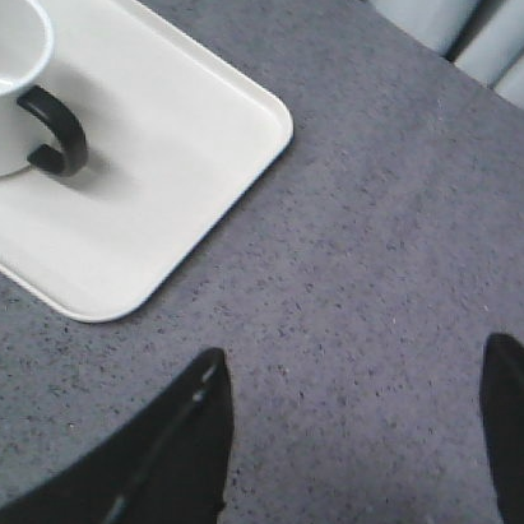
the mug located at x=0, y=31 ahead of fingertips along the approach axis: 304mm.
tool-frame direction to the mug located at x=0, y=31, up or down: Up.
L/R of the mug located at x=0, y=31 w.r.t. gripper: Left.
